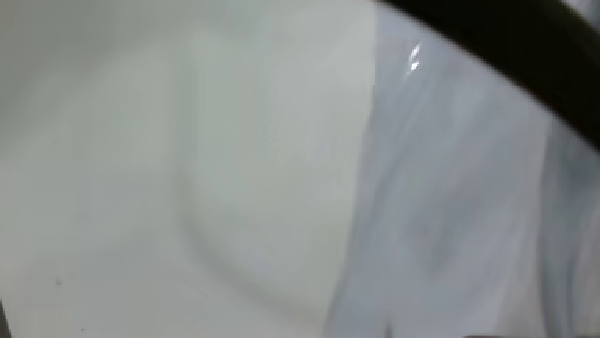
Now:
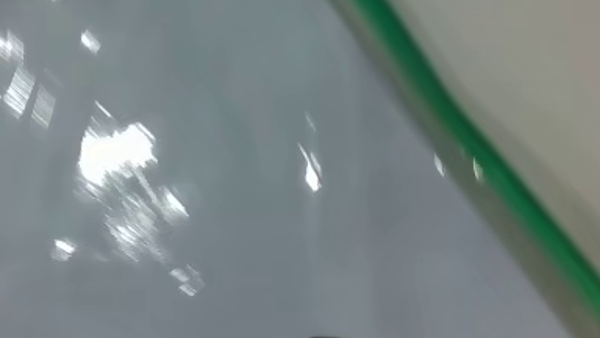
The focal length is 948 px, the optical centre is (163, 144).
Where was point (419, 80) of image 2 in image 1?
out of view
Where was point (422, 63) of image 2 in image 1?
out of view
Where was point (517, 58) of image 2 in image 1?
out of view
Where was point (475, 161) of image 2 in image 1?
out of view
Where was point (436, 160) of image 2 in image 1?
out of view
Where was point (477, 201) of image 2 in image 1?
out of view
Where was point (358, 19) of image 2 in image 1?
out of view
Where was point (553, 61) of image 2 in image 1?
out of view
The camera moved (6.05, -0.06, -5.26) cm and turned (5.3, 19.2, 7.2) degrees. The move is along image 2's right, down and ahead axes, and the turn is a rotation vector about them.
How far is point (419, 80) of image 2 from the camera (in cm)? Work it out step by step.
In image 1: out of view, so can't triangulate
Depth by eye ≈ 35.9 cm
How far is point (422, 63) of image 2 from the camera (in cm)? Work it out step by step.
In image 1: out of view, so can't triangulate
Depth by eye ≈ 36.1 cm
